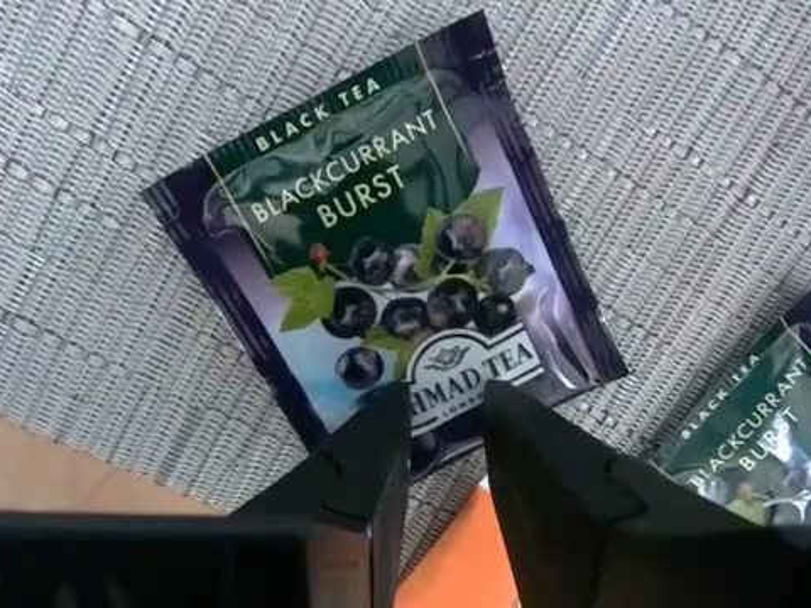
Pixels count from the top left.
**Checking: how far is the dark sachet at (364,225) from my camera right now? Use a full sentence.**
From where the picture was taken, the dark sachet at (364,225) is about 4.2 in away.

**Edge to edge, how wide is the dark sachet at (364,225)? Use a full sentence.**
Edge to edge, the dark sachet at (364,225) spans 2.7 in.

